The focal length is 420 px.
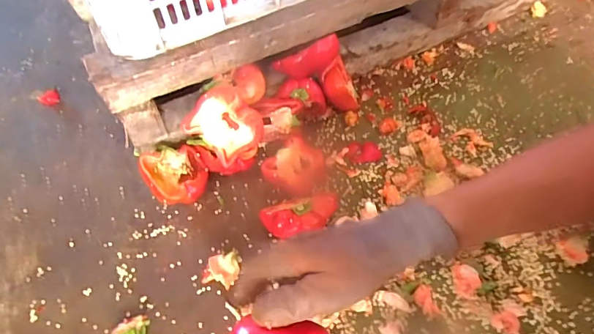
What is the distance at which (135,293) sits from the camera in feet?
1.69

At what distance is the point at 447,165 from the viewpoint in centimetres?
58.8

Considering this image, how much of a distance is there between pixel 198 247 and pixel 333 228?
28.0 centimetres

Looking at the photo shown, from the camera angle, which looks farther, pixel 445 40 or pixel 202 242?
pixel 445 40

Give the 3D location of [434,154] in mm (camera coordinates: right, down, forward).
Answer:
(195, -18, 592)

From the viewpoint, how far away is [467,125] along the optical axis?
2.117ft

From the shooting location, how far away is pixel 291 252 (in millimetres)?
317

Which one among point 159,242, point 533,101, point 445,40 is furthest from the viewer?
point 445,40

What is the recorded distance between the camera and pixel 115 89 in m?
0.51

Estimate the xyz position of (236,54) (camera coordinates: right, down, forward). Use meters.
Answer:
(-0.082, -0.152, 0.563)

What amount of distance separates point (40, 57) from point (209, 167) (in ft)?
1.56

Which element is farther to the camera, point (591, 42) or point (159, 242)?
point (591, 42)

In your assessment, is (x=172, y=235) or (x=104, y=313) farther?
(x=172, y=235)

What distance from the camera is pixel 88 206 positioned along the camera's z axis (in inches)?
23.35

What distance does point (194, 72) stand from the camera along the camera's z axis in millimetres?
551

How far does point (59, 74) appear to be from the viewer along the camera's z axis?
767 mm

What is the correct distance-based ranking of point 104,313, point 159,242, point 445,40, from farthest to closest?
point 445,40, point 159,242, point 104,313

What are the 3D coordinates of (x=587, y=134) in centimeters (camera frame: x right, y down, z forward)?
(21.0, -2.4, 30.0)

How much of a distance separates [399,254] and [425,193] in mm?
291

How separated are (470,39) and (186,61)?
1.827ft

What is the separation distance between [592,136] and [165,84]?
45.8 centimetres

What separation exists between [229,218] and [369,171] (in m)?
0.21

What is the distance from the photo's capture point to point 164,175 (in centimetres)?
55.9
